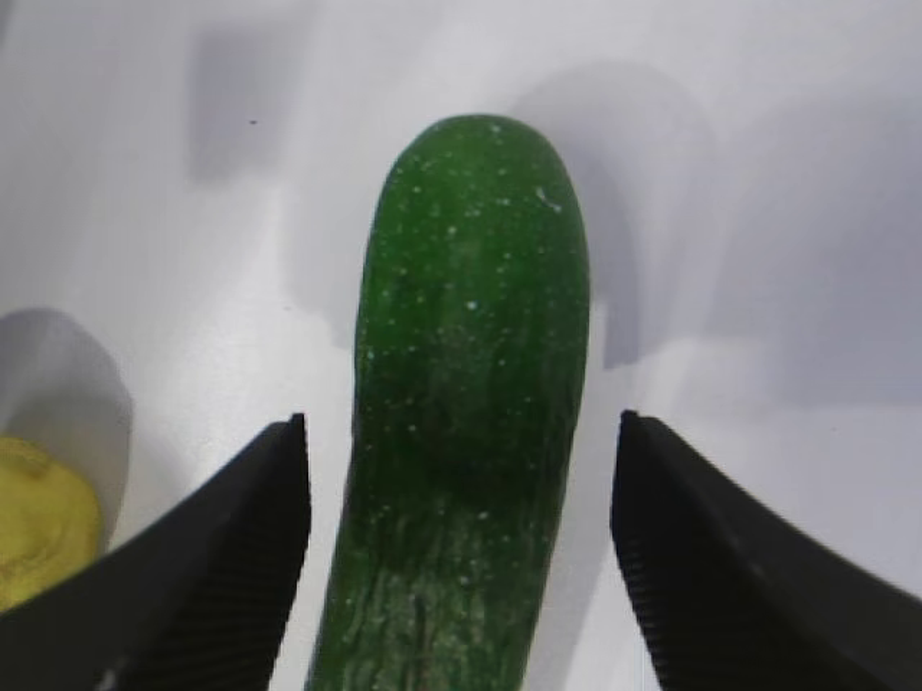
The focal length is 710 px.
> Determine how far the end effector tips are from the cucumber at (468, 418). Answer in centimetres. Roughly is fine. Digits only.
1
